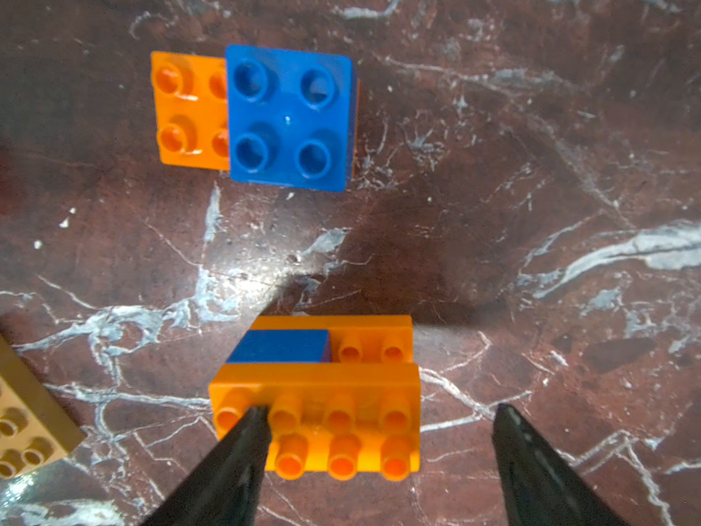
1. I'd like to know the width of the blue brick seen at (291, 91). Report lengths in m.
~0.034 meters
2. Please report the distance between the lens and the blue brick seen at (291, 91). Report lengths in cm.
~8.0 centimeters
